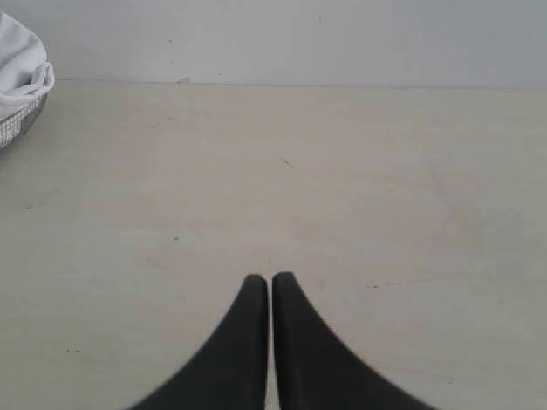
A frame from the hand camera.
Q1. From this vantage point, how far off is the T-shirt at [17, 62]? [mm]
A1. Approximately 513 mm.

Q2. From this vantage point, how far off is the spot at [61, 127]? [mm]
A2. Approximately 570 mm.

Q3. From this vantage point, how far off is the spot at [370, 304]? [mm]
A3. Approximately 335 mm.

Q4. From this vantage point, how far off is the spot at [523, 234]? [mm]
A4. Approximately 393 mm.

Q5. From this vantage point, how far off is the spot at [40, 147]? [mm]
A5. Approximately 529 mm.

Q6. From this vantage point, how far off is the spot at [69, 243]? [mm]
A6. Approximately 394 mm.

